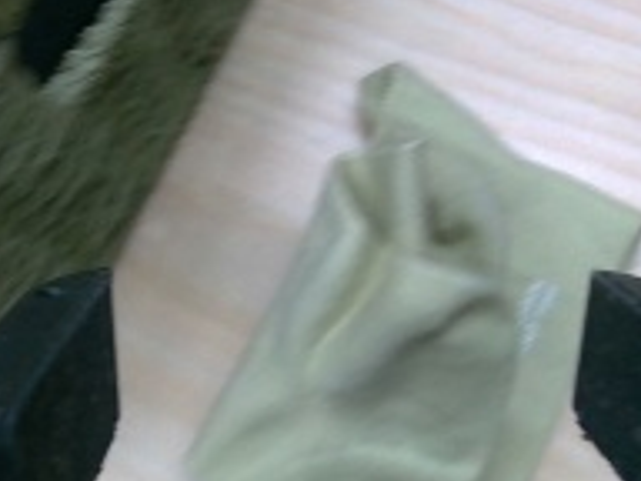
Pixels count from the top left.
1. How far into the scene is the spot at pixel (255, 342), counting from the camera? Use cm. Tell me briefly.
The spot at pixel (255, 342) lies at roughly 18.5 cm from the camera.
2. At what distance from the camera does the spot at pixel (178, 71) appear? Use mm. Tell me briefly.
Measured from the camera, the spot at pixel (178, 71) is 205 mm away.
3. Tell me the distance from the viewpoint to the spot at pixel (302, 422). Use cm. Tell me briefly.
Along the camera's viewing axis, the spot at pixel (302, 422) is 17.7 cm out.
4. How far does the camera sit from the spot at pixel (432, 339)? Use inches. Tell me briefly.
From the viewpoint of this photo, the spot at pixel (432, 339) is 6.3 in away.
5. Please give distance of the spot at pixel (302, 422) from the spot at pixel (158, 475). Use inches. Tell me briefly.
The spot at pixel (302, 422) and the spot at pixel (158, 475) are 2.1 in apart.
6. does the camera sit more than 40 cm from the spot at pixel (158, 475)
No.
